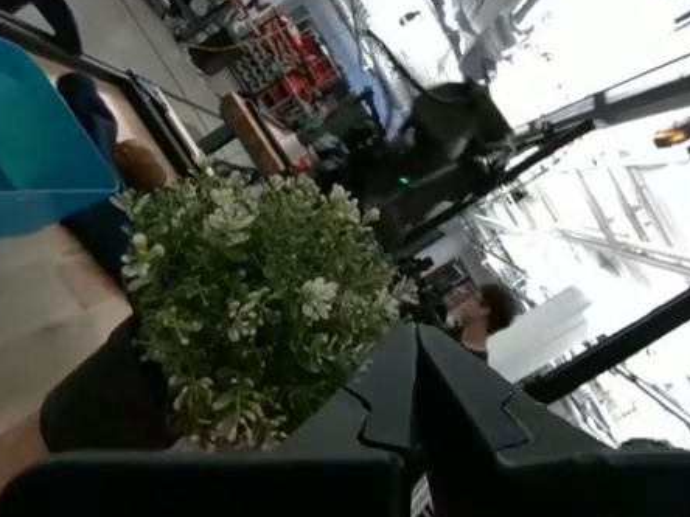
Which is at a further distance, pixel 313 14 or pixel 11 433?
pixel 313 14

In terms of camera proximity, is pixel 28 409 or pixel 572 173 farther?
pixel 572 173

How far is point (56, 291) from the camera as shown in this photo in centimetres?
37.3

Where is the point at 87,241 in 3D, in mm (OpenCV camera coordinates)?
(-219, -14, 442)

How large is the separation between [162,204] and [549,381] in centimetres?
67.4

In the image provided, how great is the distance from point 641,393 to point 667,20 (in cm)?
282.9

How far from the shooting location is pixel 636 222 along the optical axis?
376.6 cm

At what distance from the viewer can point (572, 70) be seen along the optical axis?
339.3 cm

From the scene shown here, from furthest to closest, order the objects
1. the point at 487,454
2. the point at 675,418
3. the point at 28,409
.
the point at 675,418, the point at 28,409, the point at 487,454

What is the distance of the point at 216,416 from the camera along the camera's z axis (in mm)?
218

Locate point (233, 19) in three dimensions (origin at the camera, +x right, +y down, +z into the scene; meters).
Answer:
(-0.868, -1.880, 4.017)

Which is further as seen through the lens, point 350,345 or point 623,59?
point 623,59

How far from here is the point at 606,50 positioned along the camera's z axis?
3.029 metres

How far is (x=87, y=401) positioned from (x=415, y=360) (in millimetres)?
254

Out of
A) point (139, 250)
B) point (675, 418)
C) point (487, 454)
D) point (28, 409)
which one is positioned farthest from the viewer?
point (675, 418)

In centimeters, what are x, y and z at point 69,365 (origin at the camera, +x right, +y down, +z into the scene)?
(-18.2, 7.1, 34.1)

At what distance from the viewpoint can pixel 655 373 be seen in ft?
12.878

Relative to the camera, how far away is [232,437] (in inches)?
8.47

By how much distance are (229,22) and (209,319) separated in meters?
4.313

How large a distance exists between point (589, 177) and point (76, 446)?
436.6cm

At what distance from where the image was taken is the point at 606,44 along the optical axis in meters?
3.015

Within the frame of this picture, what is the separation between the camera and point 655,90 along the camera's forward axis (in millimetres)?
2404

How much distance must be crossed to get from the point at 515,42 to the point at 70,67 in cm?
394.5
